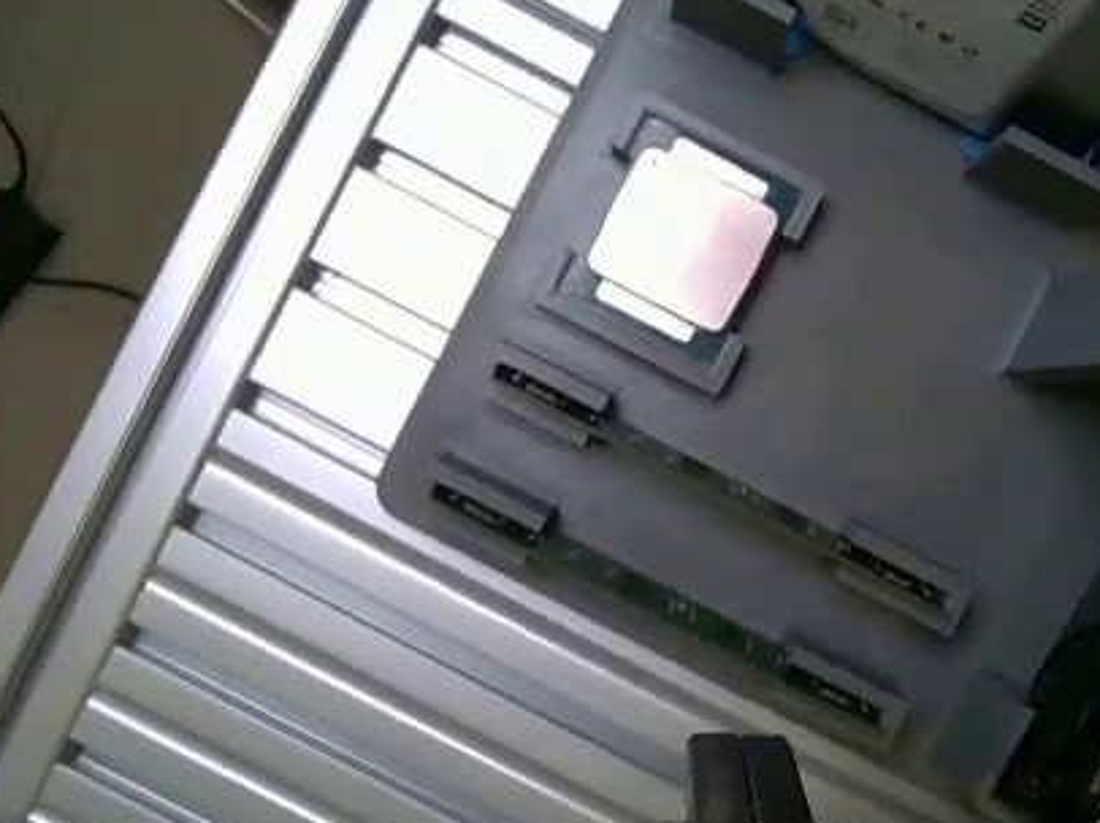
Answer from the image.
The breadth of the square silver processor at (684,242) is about 4 centimeters.
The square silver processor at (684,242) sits 29 centimeters from the camera.
